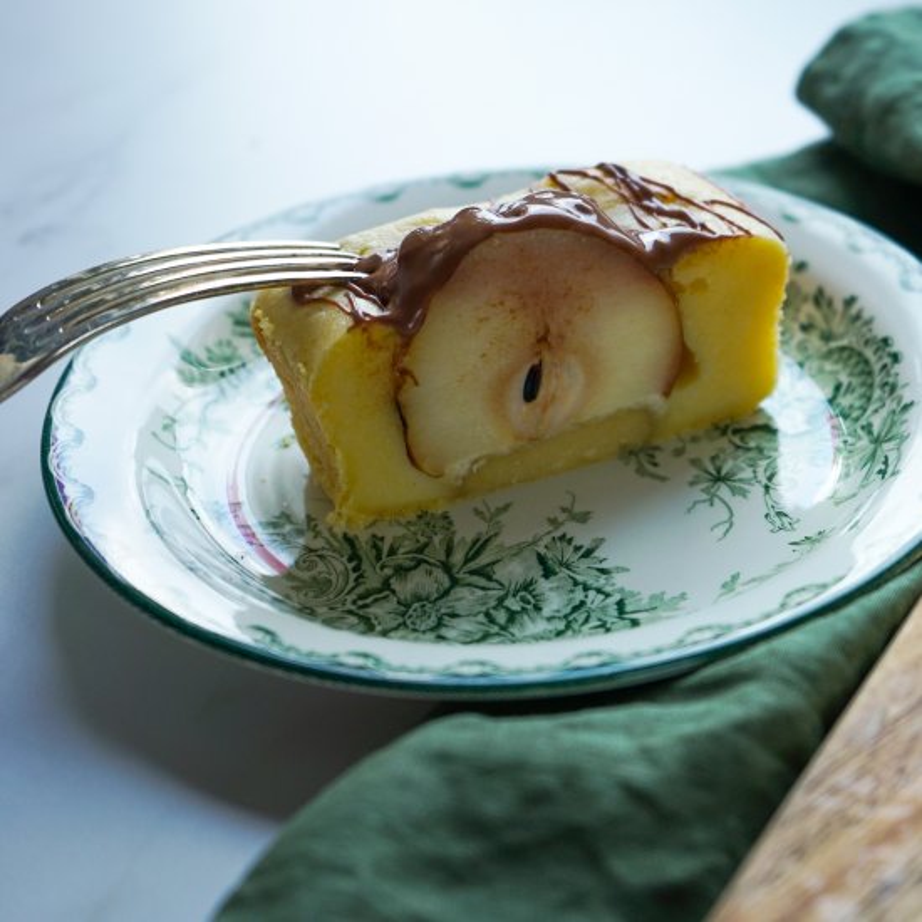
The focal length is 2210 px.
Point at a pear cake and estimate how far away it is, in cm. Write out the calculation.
Location: (528, 337)
Edges: (292, 408), (785, 257)
Span in the image = sqrt((785 - 292)**2 + (408 - 257)**2) = 516 px
True span ~ 10.8 cm
Depth = focal length * true span / span in the image = 2210 * 10.8 / 516 = 46.3 cm
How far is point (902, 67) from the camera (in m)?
0.56
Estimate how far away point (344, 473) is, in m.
0.46
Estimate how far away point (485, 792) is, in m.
0.37
